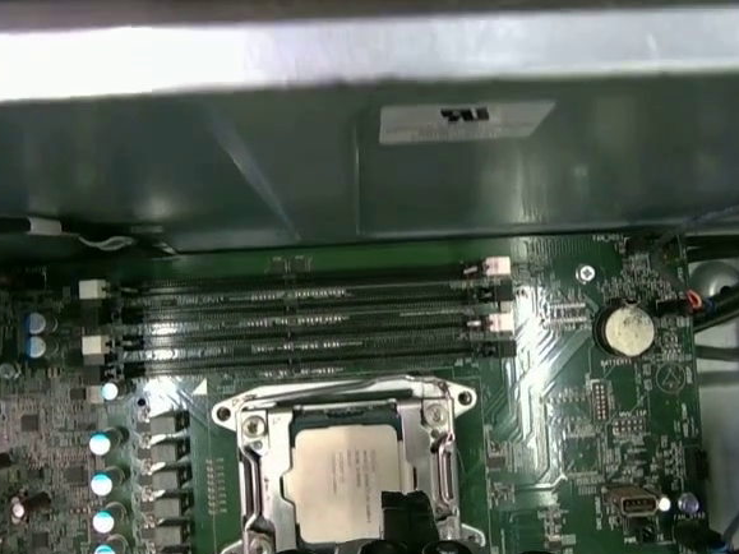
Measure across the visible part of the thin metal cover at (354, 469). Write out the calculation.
True span ~ 8.3 cm
Endpoints: (239, 478), (455, 462)
Span in pixels = sqrt((455 - 239)**2 + (478 - 462)**2) = 217 px
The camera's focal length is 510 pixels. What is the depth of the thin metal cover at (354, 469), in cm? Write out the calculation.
Distance = focal length * true span / span in pixels = 510 * 8.3 / 217 = 19.5 cm
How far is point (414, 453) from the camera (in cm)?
19.1
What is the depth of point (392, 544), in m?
0.110
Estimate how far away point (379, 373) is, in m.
0.196
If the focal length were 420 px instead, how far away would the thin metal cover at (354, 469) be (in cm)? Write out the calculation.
Distance = focal length * true span / span in pixels = 420 * 8.3 / 217 = 16.1 cm
